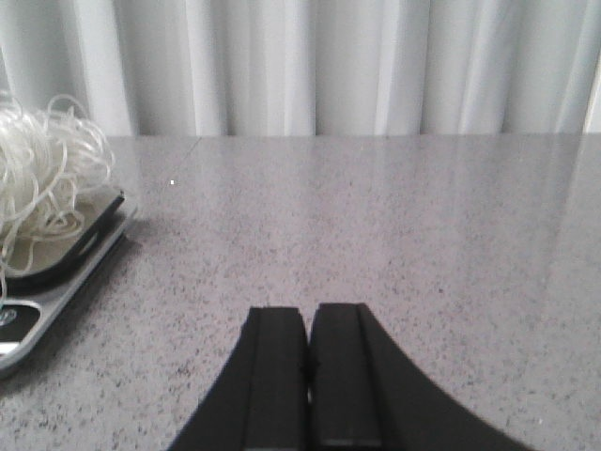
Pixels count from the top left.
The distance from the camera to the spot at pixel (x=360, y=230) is 15.4 inches.
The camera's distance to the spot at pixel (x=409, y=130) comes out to 27.5 inches.
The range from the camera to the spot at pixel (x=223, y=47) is 26.3 inches.
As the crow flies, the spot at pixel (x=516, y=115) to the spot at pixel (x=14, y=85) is 28.9 inches.
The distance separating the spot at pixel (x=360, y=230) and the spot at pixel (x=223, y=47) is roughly 16.0 inches.
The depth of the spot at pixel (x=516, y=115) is 27.6 inches.
